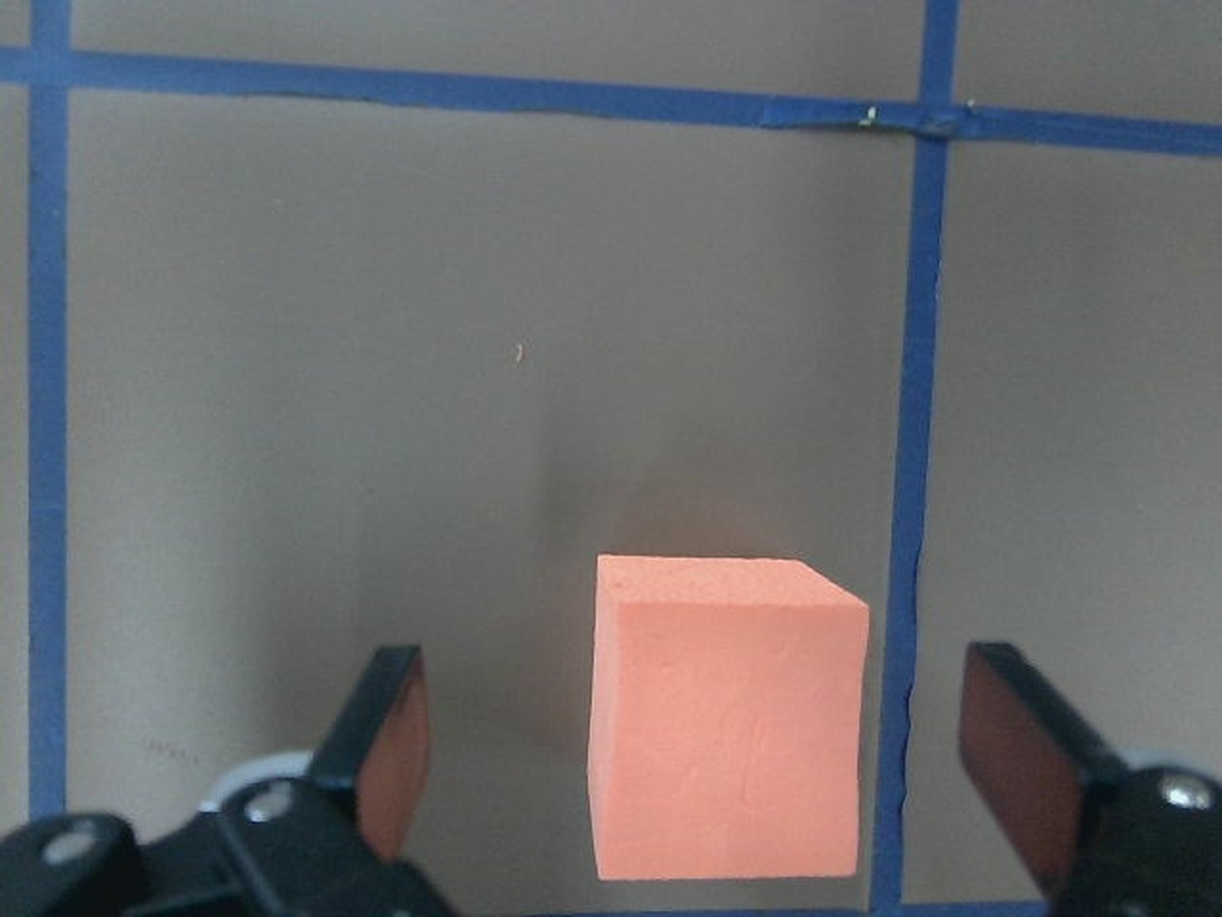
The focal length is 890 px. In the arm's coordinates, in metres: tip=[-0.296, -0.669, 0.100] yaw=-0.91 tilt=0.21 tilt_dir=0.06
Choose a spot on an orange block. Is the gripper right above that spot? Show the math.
Orange block: at (728, 660)
Where the gripper would land: (661, 624)
Error right in the picture: about 0.015 m
Error up in the picture: about -0.009 m
Picture right, in the arm's axes = (cos(yaw), sin(yaw)) = (cos(-0.91), sin(-0.91)) = (0.614, -0.790)
Picture up, in the arm's axes = (-sin(yaw), cos(yaw)) = (0.790, 0.614)
Move = error right * picture right + error up * picture up = 0.015 * (0.614, -0.790) + (-0.009) * (0.790, 0.614) = (0.002, -0.017) m
New position = tip + move = (-0.296, -0.669) + (0.002, -0.017) = (-0.294, -0.686) m
Distance to move = sqrt(0.002^2 + (-0.017)^2) = 0.017 m
Lined up (within 0.02 m)? 0.017 < 0.02, so yes
